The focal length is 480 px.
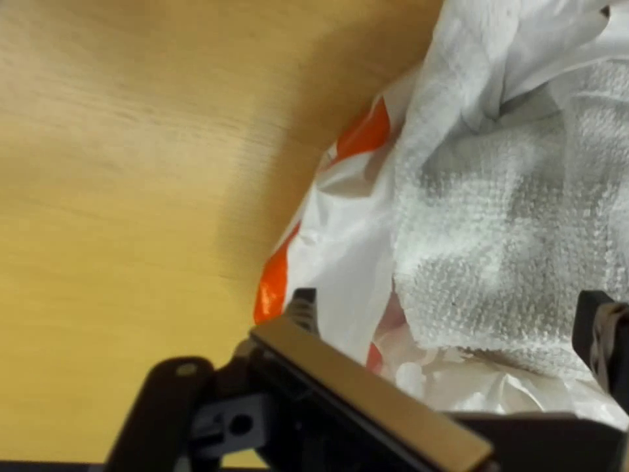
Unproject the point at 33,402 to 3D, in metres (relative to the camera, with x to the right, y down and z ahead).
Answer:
(-0.259, 0.154, 0.468)

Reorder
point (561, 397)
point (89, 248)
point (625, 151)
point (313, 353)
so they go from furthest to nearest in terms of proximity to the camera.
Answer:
point (89, 248)
point (561, 397)
point (625, 151)
point (313, 353)

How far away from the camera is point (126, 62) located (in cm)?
23.2

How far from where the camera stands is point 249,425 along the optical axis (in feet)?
0.369

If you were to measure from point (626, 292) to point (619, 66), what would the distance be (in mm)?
95

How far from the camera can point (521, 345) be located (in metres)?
0.219

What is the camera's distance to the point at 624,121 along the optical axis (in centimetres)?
18.7

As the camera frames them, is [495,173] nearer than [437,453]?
No

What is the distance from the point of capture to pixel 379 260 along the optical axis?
0.801 ft

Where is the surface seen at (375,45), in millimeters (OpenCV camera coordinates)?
(29, -89, 224)

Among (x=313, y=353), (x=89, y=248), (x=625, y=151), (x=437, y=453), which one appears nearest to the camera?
(x=437, y=453)

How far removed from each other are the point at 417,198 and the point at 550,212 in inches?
2.34

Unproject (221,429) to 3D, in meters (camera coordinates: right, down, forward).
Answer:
(-0.021, 0.043, 0.110)

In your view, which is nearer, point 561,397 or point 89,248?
point 561,397

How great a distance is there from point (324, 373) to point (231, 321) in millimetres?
299

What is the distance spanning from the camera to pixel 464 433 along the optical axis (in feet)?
0.245

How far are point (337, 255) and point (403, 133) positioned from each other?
0.239ft

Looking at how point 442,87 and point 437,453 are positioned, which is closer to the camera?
point 437,453

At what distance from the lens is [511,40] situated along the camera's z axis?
0.200m

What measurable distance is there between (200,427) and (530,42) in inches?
7.93

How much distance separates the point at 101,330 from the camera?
391 millimetres

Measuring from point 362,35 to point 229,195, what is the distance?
0.400 feet

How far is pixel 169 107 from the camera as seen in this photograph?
249mm
